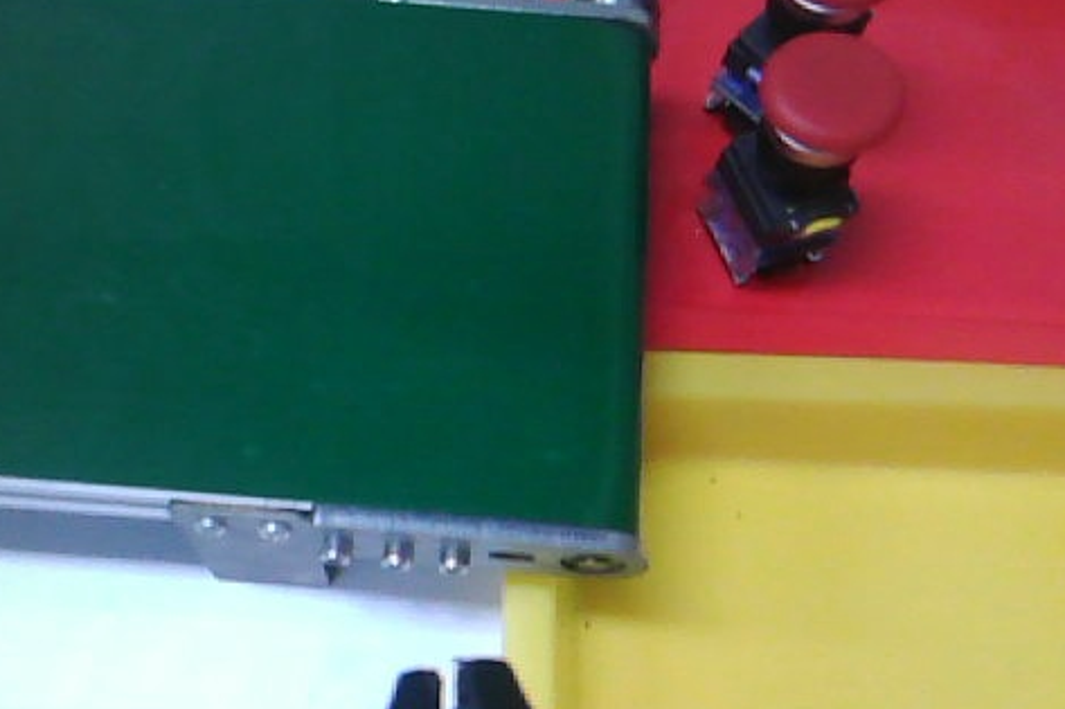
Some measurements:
Input: how far is the round red button seen at 829,88 from the red tray seen at 1009,239 in real life
A) 9.1 in
B) 18.0 in
C) 4.6 in
D) 2.3 in
Output: C
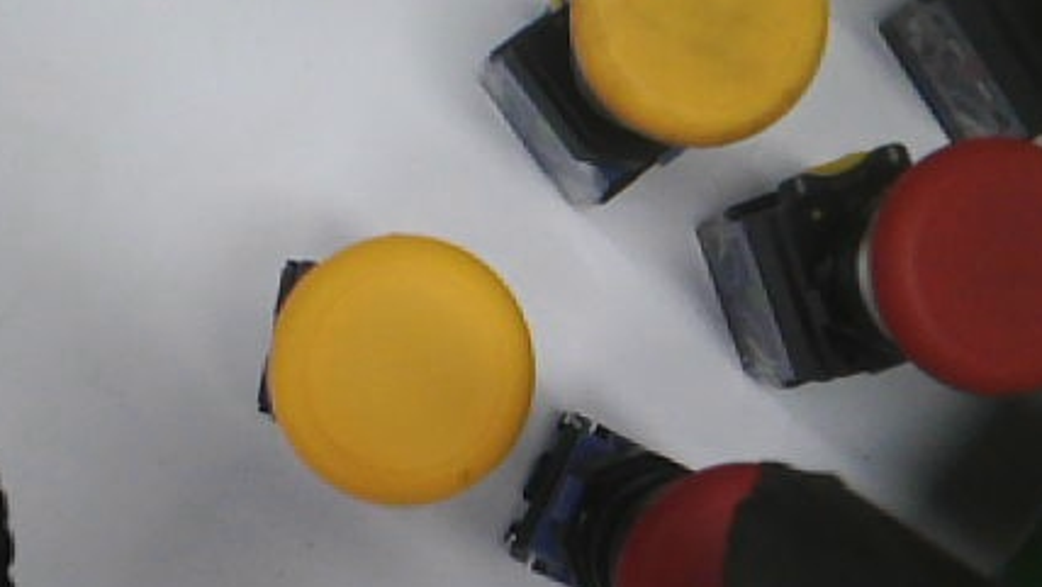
Input: how far is the yellow button seen at 402,354 from the red button seen at 996,254 in real life
A) 1.8 in
B) 3.5 in
Output: B
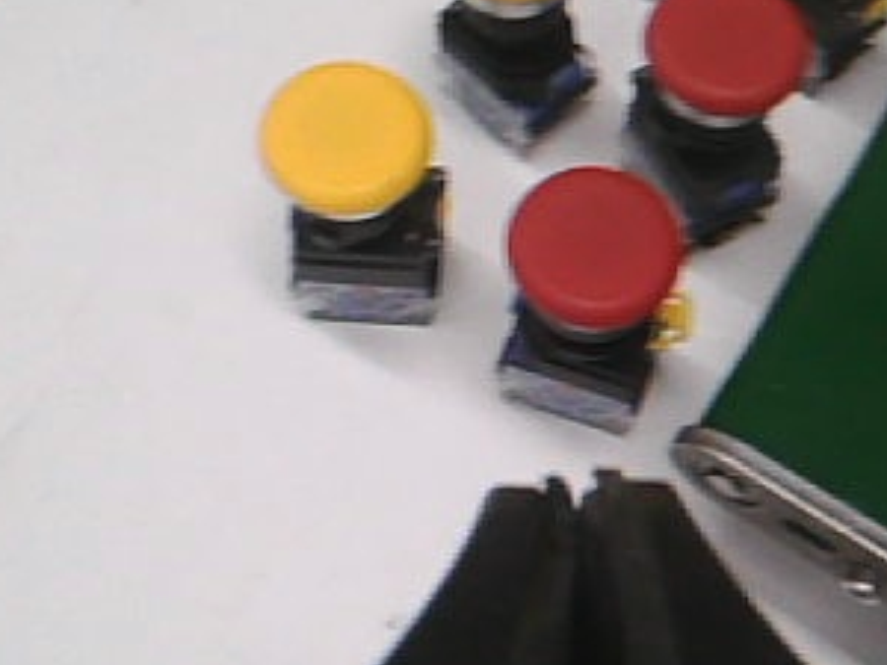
Input: how far is the red button seen at 595,246 from the yellow button seen at 347,134 in real life
A) 1.2 in
B) 0.6 in
C) 2.4 in
D) 4.8 in
Output: C
